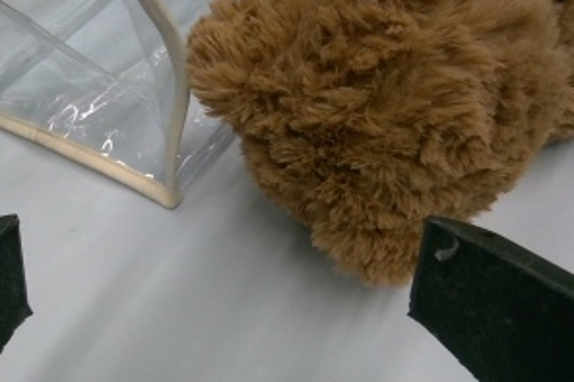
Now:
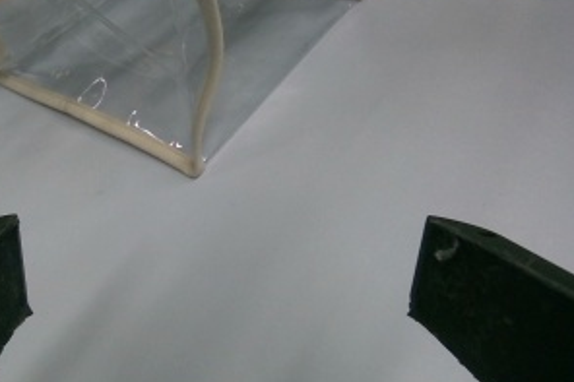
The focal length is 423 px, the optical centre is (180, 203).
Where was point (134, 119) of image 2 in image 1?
[107, 148]
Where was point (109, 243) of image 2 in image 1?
[82, 287]
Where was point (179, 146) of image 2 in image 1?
[155, 177]
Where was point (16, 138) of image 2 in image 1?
out of view
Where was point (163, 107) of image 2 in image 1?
[138, 133]
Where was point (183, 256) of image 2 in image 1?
[159, 300]
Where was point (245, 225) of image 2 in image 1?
[224, 263]
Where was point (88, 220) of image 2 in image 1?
[59, 262]
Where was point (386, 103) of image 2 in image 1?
hidden
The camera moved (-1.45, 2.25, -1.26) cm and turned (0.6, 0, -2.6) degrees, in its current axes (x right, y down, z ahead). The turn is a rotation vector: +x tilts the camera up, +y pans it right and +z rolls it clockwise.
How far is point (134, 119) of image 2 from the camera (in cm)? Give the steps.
Match in image 1: (107, 148)
Lens distortion: small
Without the rotation = (107, 148) rotated by (-0.6, 0, 2.6) degrees = (110, 149)
Disparity in y = 149 - 119 = 30 px
Pixels from centre = 149 - 203 = -54 px
Depth = (focal length * move down - pixels from centre * move ahead) / disparity = (423 * 2.25 - (-54) * (-1.26)) / 30 = (951.75 - 68.04) / 30 = 883.71 / 30 = 29.5 cm
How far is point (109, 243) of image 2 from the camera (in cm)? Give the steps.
Match in image 1: (82, 287)
Lens distortion: small
Without the rotation = (82, 287) rotated by (-0.6, 0, 2.6) degrees = (78, 287)
Disparity in y = 287 - 243 = 44 px
Pixels from centre = 287 - 203 = 84 px
Depth = (focal length * move down - pixels from centre * move ahead) / disparity = (423 * 2.25 - 84 * (-1.26)) / 44 = (951.75 - (-105.84)) / 44 = 1057.59 / 44 = 24.0 cm
